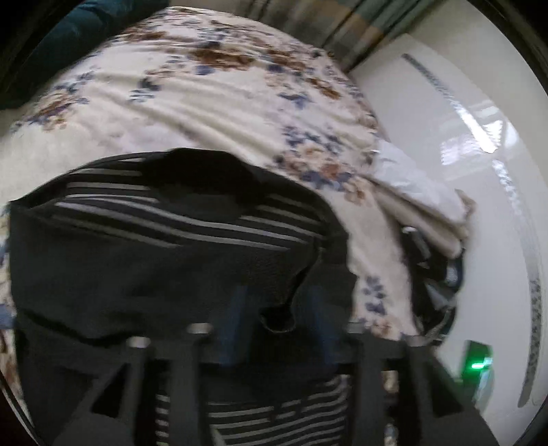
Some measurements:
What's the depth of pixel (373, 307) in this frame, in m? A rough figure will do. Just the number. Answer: 0.31
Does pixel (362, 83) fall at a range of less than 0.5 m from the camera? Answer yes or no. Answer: No.
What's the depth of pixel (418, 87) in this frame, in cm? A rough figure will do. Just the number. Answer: 58
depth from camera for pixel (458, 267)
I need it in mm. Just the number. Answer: 335
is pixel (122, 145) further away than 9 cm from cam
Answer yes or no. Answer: Yes.
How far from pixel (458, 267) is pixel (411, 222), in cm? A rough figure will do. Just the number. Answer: 17
